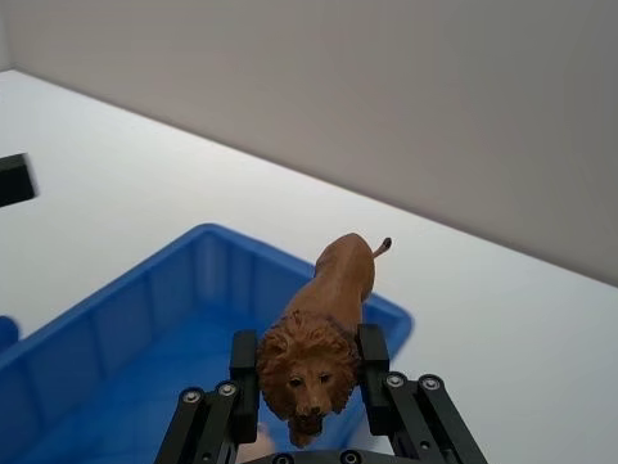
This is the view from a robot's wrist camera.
### How far is the brown lion doll @ <330, 293> from me, looking through this camera?
0.174 m, roughly.

### Depth to the spot at <170, 161>, please.
Roughly 0.612 m from the viewpoint.

### What's the camera depth reading for the spot at <506, 274>?
I'd estimate 0.492 m.

### So how far away from us is the spot at <364, 224> in this picture?
Around 0.538 m.

### Is the spot at <62, 280> nearer than 0.3 m to the camera or not? (yes/no)
No

### Next: the spot at <177, 165> or the spot at <609, 333>, which is closer to the camera?
The nearer one is the spot at <609, 333>.

### I need to know: is the spot at <423, 370> over 0.16 m from the camera? (yes/no)
Yes

### Taking depth into account, what's the distance between the brown lion doll @ <330, 293> and the spot at <609, 333>?
Close to 0.370 m.

